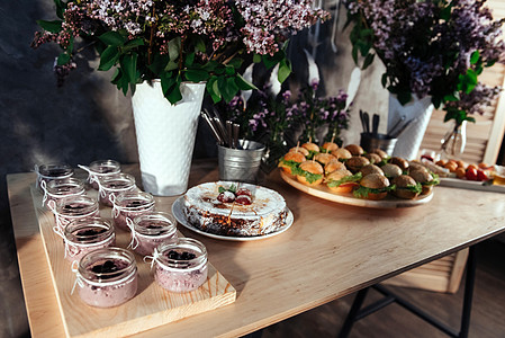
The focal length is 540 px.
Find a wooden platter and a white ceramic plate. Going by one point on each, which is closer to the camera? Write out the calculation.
Wooden platter: at (353, 199), depth ~ 143.8 cm
White ceramic plate: at (226, 238), depth ~ 116.9 cm
Depths: 116.9 < 143.8
Closer to the camera: white ceramic plate
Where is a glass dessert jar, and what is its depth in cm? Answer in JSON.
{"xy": [106, 277], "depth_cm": 92.0}
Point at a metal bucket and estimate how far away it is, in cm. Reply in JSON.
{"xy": [240, 161], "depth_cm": 140.8}
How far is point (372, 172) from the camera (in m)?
1.496
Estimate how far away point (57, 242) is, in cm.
107.3
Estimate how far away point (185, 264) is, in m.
0.968
